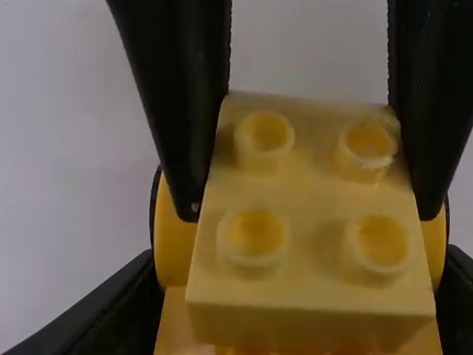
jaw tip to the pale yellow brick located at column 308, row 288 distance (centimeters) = 3.5
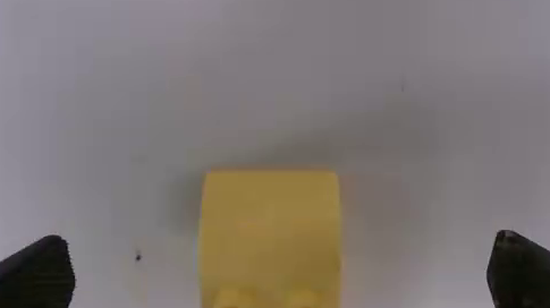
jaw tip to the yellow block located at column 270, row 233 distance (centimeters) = 0.8
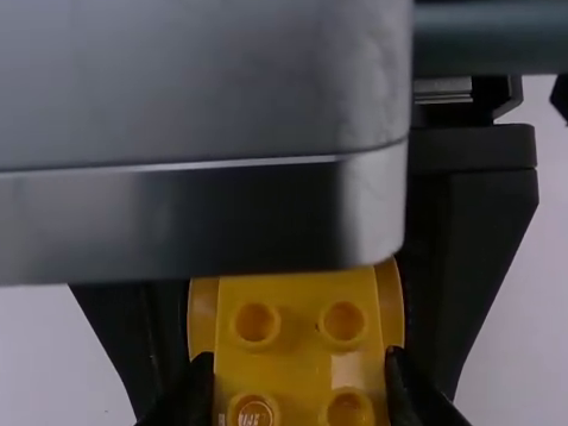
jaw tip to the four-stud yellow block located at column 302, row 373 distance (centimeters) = 1.1
